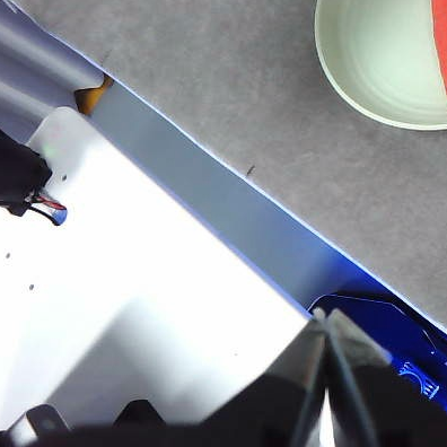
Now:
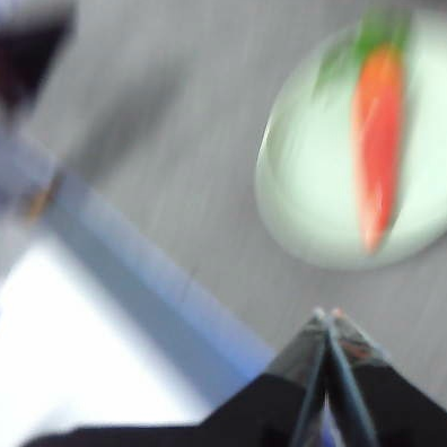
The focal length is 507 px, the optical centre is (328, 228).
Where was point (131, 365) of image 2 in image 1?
[200, 261]
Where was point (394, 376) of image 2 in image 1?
on the gripper
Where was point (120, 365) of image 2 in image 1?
[189, 261]
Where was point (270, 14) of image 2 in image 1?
out of view
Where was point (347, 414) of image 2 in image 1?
on the gripper
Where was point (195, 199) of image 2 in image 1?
[247, 80]
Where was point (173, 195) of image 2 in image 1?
[222, 78]
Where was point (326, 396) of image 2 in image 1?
on the gripper
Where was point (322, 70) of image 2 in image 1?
out of view
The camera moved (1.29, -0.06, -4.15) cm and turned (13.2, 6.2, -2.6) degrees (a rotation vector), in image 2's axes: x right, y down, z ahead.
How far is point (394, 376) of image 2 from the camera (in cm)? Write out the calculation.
Same point in image 1: it moves with the camera, so can't triangulate
Depth by eye ≈ 9.7 cm
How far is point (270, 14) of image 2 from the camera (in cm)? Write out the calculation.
Same point in image 1: out of view, so can't triangulate
Depth by eye ≈ 55.8 cm
